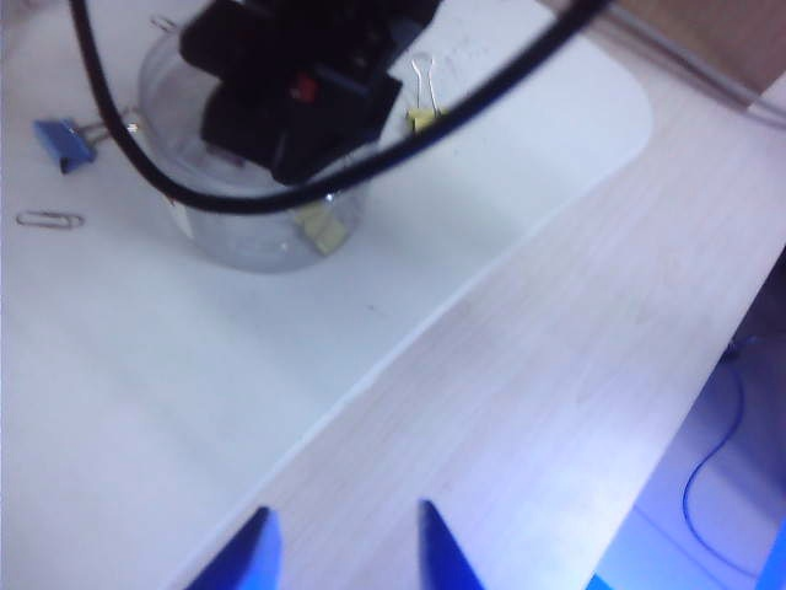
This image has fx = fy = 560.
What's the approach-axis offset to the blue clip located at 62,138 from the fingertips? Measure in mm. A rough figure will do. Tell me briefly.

Roughly 203 millimetres ahead of the tips.

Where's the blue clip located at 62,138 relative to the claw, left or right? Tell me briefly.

Confirmed: left.

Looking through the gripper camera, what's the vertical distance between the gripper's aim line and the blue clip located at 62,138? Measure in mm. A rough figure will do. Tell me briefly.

Just 16 millimetres up.

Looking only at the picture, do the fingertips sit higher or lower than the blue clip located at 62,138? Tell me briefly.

In the picture, the fingertips appear lower than the blue clip located at 62,138.

